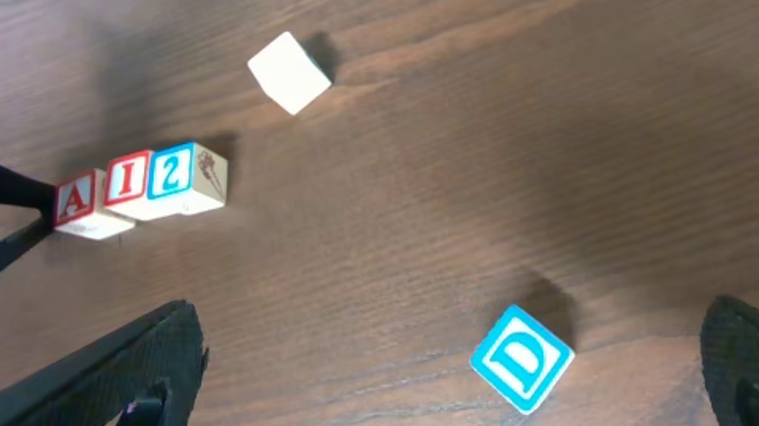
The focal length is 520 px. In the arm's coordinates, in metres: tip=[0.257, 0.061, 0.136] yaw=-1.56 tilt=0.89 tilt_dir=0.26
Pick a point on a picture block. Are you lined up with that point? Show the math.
Picture block: at (84, 217)
Going straight down, the gripper lands at: (532, 361)
Gap right in the picture ≈ -0.246 m
Gap up in the picture ≈ 0.076 m
Picture right, in the arm's axes = (cos(yaw), sin(yaw)) = (cos(-1.56), sin(-1.56)) = (0.011, -1.000)
Picture up, in the arm's axes = (-sin(yaw), cos(yaw)) = (1.000, 0.011)
Move = gap right × picture right + gap up × picture up = -0.246 × (0.011, -1.000) + 0.076 × (1.000, 0.011) = (0.073, 0.247) m
Goal = tip + move = (0.257, 0.061) + (0.073, 0.247) = (0.330, 0.308) m
Length of the move = √(0.073² + 0.247²) = 0.258 m
Lined up (within 0.02 m)? 0.258 ≥ 0.02, so no
